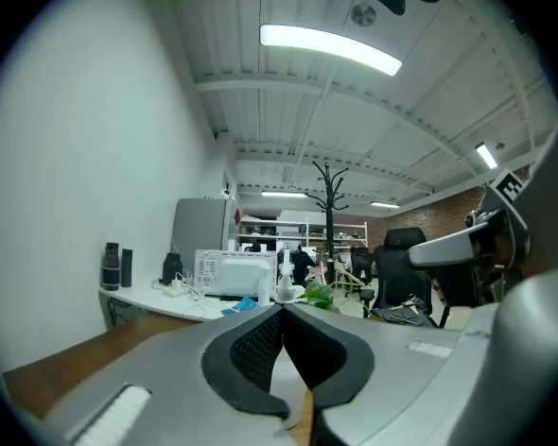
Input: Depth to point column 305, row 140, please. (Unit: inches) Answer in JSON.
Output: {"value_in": 78.8}
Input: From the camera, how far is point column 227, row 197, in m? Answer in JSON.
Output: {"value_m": 1.261}
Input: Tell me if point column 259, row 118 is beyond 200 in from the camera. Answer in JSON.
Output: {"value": false}
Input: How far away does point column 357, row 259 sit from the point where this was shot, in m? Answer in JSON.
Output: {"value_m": 2.673}
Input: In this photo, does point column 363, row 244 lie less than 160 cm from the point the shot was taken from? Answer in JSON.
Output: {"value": false}
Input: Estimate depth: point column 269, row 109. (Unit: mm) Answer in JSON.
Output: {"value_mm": 1600}
